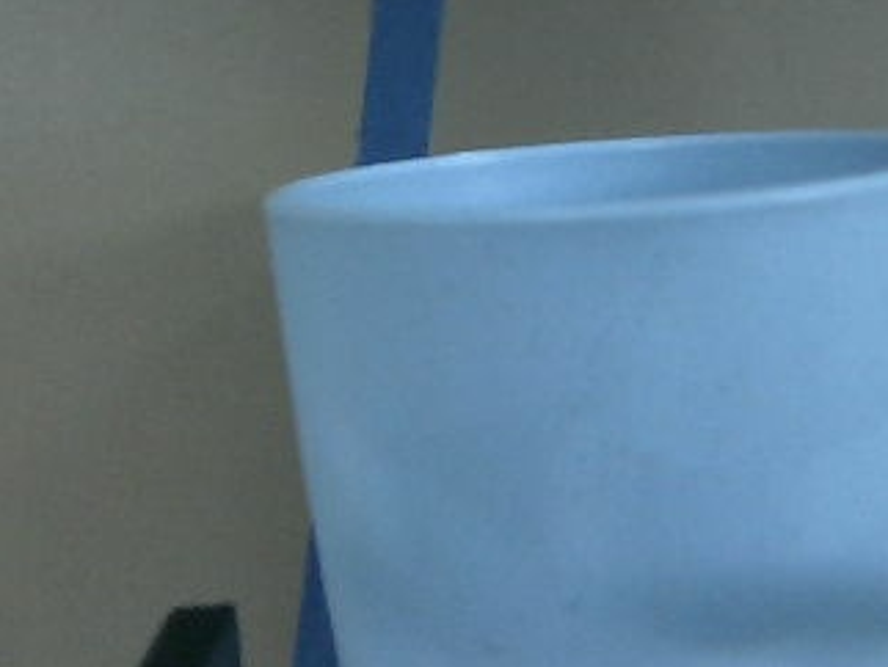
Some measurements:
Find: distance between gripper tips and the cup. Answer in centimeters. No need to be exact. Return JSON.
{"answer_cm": 5}
